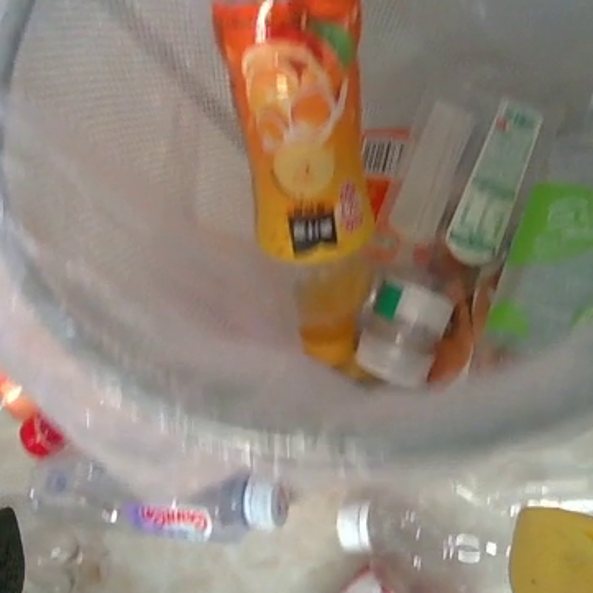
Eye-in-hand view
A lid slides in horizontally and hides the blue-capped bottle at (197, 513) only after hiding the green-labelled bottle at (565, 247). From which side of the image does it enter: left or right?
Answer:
Right
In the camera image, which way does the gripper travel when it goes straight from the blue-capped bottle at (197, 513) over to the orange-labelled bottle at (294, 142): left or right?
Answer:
Right
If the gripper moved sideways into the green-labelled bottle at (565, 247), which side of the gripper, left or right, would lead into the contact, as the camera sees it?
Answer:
Right
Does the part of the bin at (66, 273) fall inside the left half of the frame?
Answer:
Yes
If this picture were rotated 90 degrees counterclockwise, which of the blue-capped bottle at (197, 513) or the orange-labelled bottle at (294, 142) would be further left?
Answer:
The orange-labelled bottle
